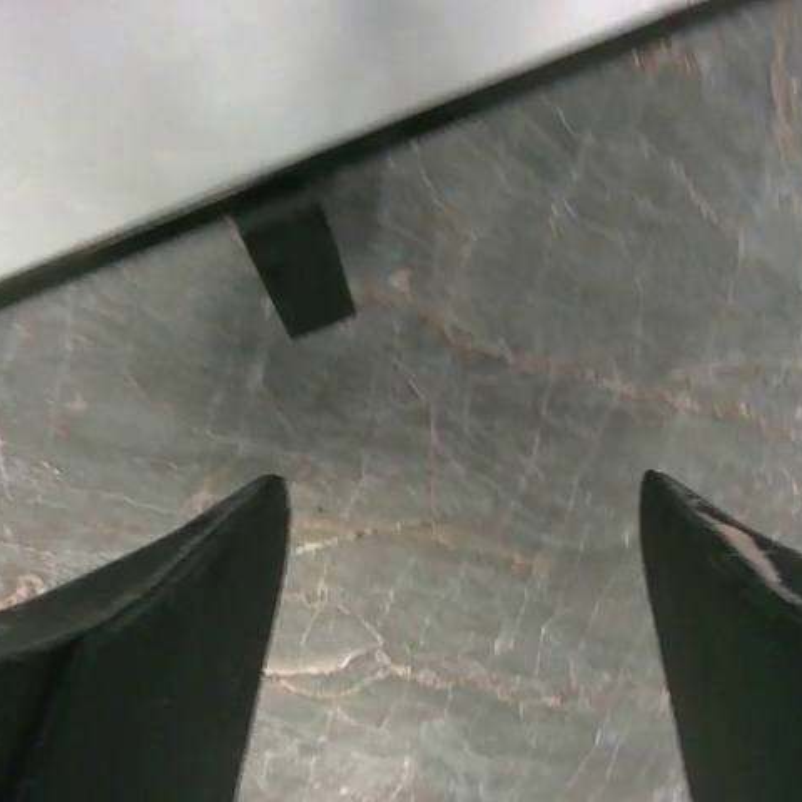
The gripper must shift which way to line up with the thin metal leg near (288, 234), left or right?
Left
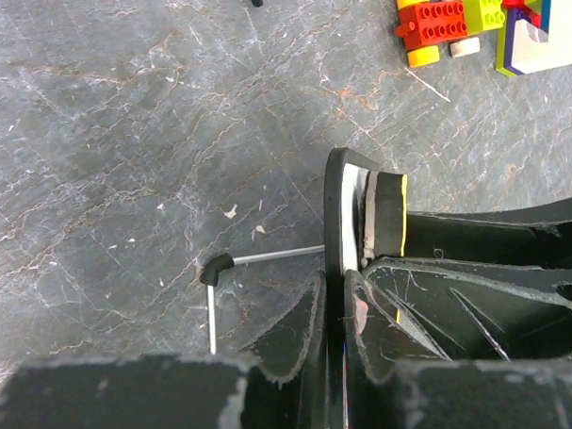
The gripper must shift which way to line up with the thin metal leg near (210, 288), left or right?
Left
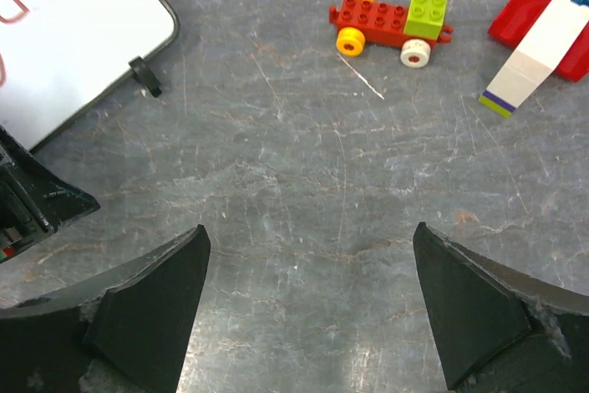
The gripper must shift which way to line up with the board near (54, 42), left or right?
Left
